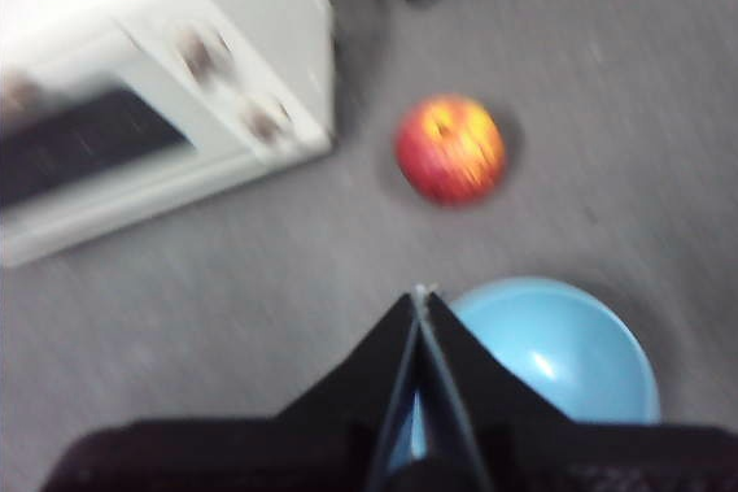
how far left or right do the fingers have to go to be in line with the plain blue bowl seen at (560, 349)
7.9 centimetres to the right.
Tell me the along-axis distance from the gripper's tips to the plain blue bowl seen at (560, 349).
16.1 centimetres.
